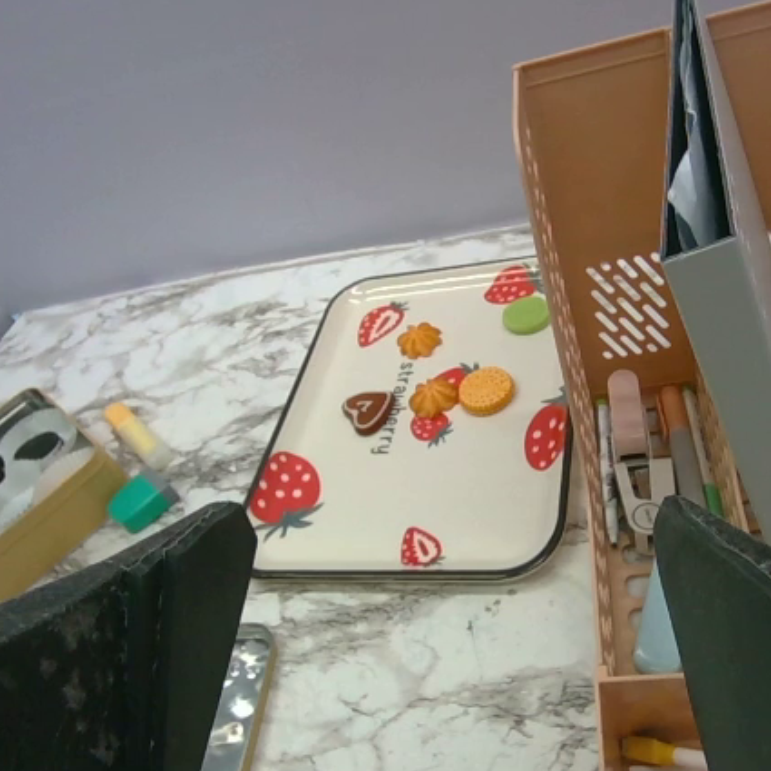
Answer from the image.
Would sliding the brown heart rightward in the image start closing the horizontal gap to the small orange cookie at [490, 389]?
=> yes
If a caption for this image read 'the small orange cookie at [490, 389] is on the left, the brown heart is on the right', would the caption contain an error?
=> yes
